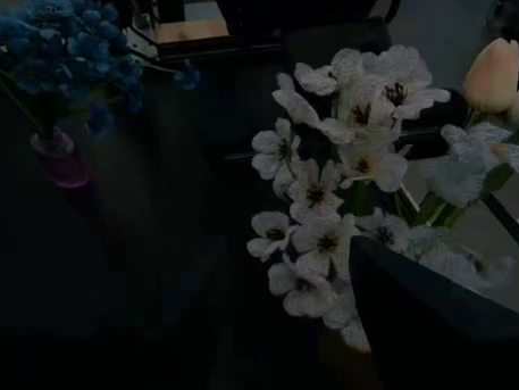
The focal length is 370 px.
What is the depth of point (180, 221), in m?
0.504
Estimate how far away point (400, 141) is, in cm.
27.9
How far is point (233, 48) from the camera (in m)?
0.760
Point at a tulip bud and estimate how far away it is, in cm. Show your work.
Pixel: (492, 79)
Endpoints: (485, 112), (498, 39)
Span in pixels = √((498 − 485)² + (112 − 39)²) = 74 px
Actual span ≈ 4.6 cm
Distance from the camera = focal length × actual span ÷ span in pixels = 370 × 4.6 ÷ 74 = 23.0 cm
